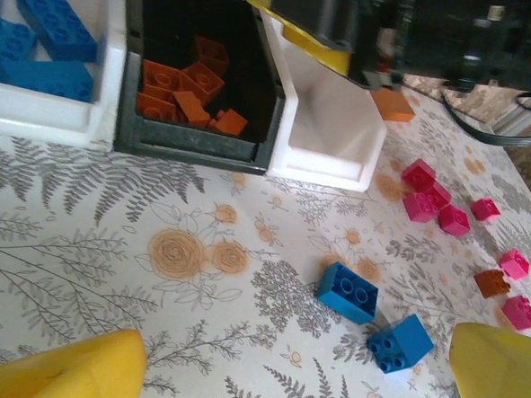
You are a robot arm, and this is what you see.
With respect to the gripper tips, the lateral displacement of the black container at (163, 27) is 128 mm left.
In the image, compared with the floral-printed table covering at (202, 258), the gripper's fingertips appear lower.
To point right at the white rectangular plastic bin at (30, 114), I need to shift 158 mm left and 36 mm up.
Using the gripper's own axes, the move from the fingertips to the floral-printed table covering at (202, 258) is 68 mm left, 70 mm down and 152 mm forward.
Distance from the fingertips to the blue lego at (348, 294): 210 mm.
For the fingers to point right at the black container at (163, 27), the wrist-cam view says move up.
